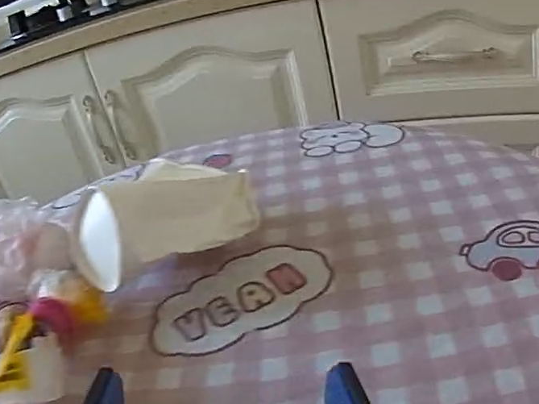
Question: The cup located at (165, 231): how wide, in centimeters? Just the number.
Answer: 4.4

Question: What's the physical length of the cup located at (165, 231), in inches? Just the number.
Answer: 4.1

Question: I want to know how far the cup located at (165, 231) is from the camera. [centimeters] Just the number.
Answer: 23.3

